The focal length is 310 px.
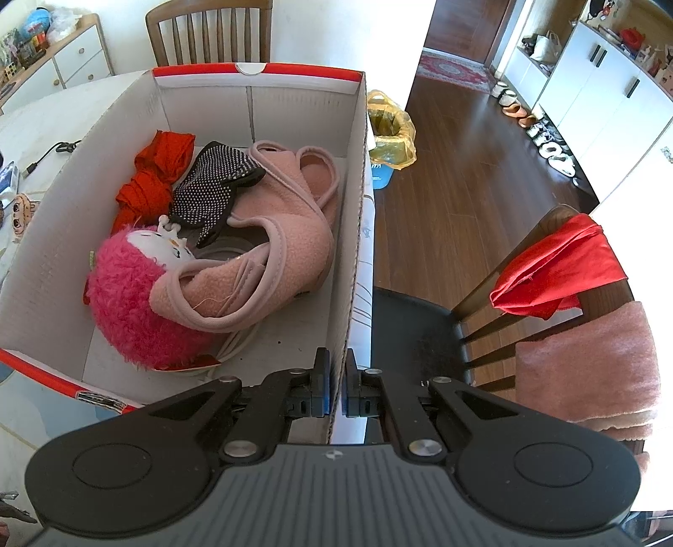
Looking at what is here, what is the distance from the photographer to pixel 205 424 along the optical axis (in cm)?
6.2

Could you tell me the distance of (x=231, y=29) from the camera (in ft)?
2.537

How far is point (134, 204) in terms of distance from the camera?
0.693ft

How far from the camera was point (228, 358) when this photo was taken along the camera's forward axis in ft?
0.652

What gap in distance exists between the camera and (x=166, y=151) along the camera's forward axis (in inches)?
9.48

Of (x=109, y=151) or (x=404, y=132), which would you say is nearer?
(x=109, y=151)

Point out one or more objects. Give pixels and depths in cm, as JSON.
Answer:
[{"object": "pink fleece garment", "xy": [269, 252], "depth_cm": 15.4}, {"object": "yellow bag", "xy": [390, 130], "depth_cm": 113.3}, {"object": "red cloth", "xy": [155, 177], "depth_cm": 23.1}, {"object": "pink towel", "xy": [589, 370], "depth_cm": 26.6}, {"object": "pink plush toy", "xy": [125, 303], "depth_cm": 13.9}]

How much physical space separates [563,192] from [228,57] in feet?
6.250

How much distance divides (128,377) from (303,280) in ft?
0.523

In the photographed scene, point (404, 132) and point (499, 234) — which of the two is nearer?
point (404, 132)

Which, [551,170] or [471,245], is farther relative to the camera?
[551,170]

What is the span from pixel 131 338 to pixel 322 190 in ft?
0.585

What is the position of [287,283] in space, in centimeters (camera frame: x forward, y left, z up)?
(15.3, 2.3, -0.1)

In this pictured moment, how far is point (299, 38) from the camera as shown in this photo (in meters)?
0.889

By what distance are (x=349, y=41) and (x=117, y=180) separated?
107.5 centimetres

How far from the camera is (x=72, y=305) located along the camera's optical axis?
0.178 meters

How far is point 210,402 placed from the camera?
0.234 feet

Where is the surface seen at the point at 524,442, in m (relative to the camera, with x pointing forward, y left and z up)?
(0.052, -0.040, -0.034)
